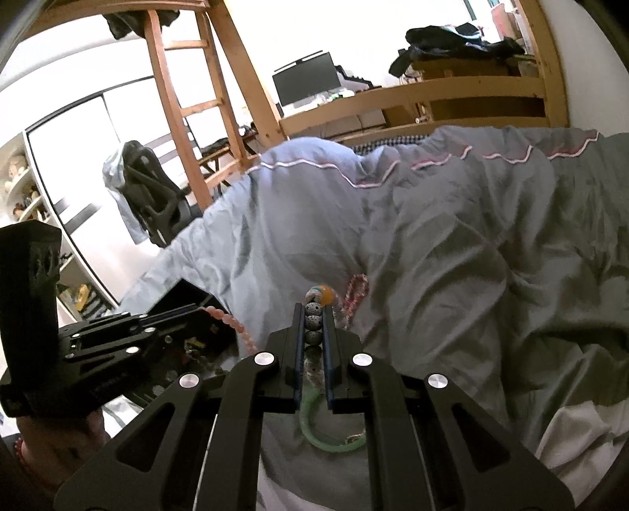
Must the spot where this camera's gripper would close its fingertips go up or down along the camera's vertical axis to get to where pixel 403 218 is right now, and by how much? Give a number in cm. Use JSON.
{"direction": "up", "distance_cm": 7.8}

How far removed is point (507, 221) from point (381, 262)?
167mm

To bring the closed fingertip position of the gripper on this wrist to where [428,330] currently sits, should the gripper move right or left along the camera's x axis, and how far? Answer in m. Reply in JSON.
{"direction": "right", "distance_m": 0.082}

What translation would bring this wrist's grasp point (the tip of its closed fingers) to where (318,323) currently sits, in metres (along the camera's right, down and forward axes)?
(0.001, -0.005, -0.020)

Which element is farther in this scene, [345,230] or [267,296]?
[345,230]

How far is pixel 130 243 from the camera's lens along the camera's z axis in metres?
1.695

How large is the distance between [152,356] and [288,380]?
95mm

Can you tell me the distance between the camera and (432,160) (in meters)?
0.404

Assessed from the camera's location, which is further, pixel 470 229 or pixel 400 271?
pixel 400 271

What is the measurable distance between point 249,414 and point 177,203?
1.538 m

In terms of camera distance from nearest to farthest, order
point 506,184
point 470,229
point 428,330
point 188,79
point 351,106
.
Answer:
point 428,330 → point 470,229 → point 506,184 → point 351,106 → point 188,79

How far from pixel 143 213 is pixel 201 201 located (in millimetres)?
863

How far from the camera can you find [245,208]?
19.39 inches

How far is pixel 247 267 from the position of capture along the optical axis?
38.4cm

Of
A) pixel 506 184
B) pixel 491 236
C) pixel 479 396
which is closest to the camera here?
pixel 479 396

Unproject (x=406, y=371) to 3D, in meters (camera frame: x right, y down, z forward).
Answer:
(0.069, 0.088, 0.158)

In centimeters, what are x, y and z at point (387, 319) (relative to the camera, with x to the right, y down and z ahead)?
(6.9, 6.1, 21.9)

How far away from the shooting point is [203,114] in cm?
211.5

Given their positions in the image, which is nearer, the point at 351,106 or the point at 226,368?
the point at 226,368

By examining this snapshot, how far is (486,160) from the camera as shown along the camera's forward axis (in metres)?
0.311

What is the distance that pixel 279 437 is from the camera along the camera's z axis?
0.170m

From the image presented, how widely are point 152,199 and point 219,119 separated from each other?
1330 mm

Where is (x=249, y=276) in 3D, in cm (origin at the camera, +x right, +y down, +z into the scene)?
(-10.0, 3.3, 36.1)

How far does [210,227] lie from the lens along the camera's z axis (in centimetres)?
46.9

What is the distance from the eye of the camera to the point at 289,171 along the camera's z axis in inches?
19.45

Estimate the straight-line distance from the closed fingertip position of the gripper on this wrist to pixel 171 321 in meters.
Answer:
0.099

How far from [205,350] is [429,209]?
302mm
